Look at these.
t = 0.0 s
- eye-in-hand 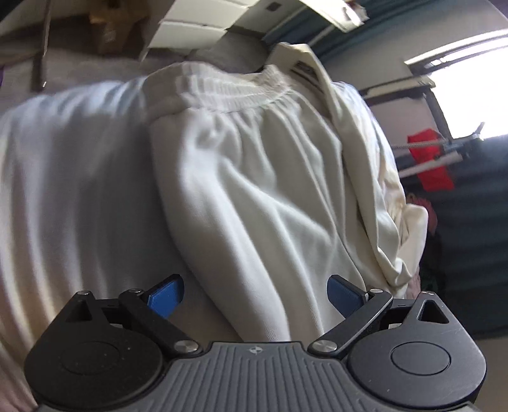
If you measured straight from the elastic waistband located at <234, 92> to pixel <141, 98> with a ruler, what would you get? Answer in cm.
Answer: 8.9 cm
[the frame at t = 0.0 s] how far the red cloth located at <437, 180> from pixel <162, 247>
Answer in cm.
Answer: 145.0 cm
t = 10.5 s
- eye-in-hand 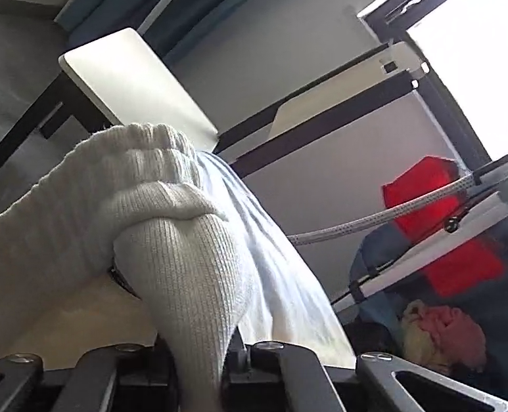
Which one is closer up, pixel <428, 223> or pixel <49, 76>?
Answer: pixel <428, 223>
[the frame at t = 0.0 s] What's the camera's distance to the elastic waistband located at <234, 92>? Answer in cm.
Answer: 20.1 cm
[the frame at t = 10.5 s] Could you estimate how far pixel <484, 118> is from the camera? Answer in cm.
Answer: 161.3 cm
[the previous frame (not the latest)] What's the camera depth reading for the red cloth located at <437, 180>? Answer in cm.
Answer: 106.2 cm
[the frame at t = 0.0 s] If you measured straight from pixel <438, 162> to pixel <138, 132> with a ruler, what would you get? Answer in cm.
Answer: 130.1 cm
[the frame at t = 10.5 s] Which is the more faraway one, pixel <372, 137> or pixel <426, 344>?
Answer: pixel <372, 137>
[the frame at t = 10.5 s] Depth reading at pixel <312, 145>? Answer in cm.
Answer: 174.6 cm
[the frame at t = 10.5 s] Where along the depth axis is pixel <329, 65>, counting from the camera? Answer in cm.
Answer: 169.6 cm
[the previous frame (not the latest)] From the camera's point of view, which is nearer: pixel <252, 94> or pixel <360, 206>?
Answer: pixel <252, 94>
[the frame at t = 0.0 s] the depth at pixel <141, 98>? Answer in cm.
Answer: 18.0 cm
